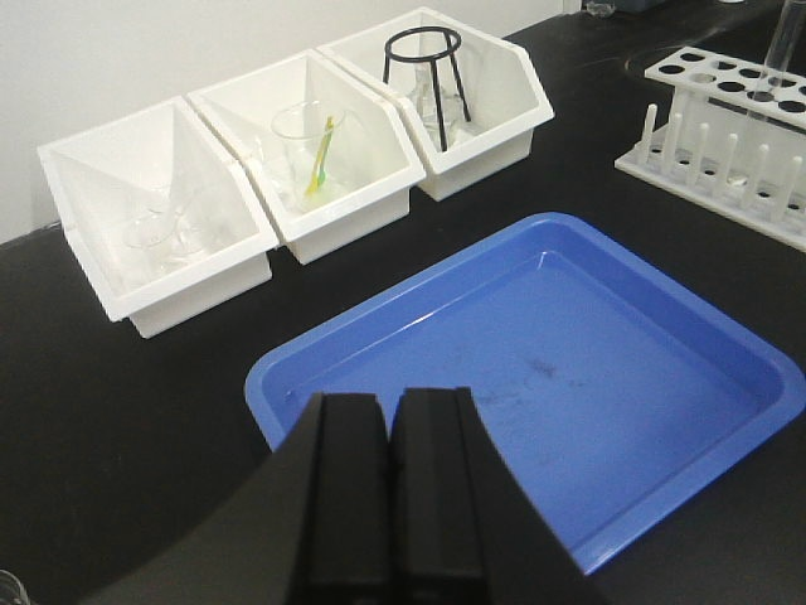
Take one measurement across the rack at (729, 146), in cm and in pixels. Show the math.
Physical span: about 14.2 cm
Edge pixels: (710, 208), (756, 64)
Span in pixels = sqrt((756 - 710)^2 + (208 - 64)^2) = 151 px
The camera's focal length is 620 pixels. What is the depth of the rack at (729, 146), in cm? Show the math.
Depth = focal length * physical span / span in pixels = 620 * 14.2 / 151 = 58.3 cm
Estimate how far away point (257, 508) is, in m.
0.08
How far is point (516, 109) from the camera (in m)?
0.68
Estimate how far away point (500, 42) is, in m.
0.67
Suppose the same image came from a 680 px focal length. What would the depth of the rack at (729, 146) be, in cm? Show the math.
Depth = focal length * physical span / span in pixels = 680 * 14.2 / 151 = 63.9 cm
